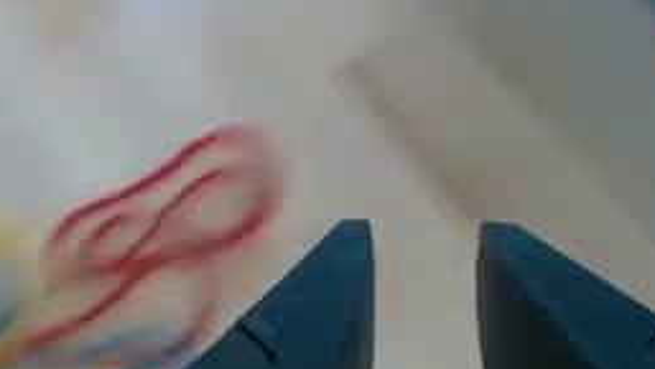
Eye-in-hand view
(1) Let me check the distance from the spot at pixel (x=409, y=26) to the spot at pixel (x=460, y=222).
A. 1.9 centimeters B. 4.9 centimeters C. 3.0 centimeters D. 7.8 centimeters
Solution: D.
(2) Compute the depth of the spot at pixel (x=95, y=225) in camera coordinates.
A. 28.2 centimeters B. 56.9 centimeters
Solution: A.
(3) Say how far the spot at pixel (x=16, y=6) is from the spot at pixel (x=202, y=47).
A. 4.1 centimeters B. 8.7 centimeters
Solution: B.
